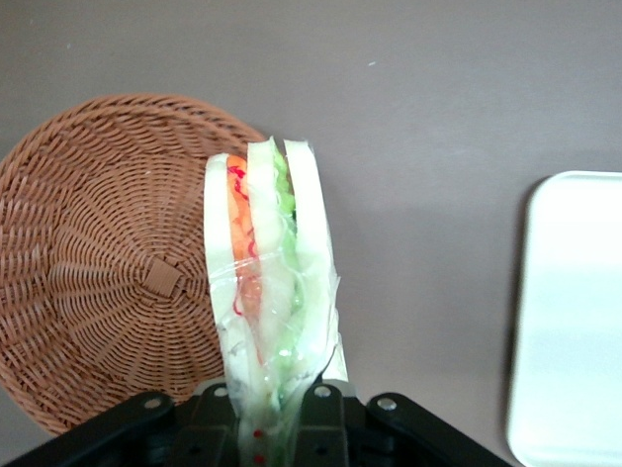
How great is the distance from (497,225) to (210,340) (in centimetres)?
27.1

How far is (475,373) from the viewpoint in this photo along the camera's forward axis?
0.342 metres

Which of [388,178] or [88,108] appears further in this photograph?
[388,178]

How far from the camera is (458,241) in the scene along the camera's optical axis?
334mm

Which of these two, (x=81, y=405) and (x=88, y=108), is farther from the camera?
(x=81, y=405)

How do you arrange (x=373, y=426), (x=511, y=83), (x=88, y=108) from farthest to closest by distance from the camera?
1. (x=511, y=83)
2. (x=88, y=108)
3. (x=373, y=426)

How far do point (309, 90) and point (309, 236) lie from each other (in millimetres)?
224

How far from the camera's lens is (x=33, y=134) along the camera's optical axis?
0.290 meters

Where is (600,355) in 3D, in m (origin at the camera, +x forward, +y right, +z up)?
(0.332, 0.255, -0.107)

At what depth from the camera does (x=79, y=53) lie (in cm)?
33.9

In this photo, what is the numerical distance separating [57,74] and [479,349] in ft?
1.470

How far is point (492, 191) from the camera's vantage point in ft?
1.082

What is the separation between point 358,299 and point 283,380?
0.763 feet

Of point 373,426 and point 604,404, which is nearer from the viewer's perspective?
point 373,426

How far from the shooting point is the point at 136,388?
346 mm

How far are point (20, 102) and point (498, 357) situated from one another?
1.593 feet

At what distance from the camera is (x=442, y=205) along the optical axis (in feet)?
1.092

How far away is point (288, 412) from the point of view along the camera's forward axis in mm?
112

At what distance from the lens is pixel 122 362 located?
342 mm

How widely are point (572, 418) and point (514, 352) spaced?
0.256ft

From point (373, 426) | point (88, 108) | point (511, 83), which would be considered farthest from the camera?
point (511, 83)

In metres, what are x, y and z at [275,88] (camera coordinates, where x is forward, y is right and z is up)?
(0.332, -0.031, 0.125)

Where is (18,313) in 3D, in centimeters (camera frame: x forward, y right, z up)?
(32.3, -24.8, -6.7)
